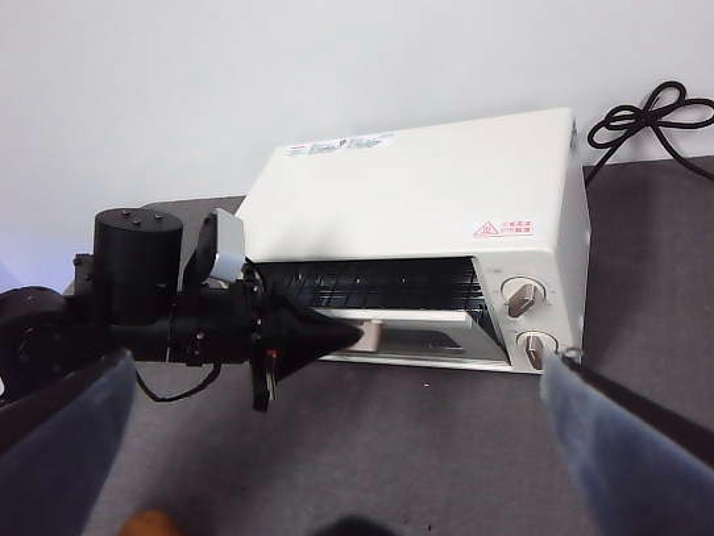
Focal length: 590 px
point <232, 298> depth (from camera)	46 cm
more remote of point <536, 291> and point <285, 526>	point <285, 526>
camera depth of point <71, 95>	105 cm
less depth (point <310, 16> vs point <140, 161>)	point <310, 16>
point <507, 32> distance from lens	75 cm
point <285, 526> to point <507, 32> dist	64 cm
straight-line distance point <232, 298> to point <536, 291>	26 cm
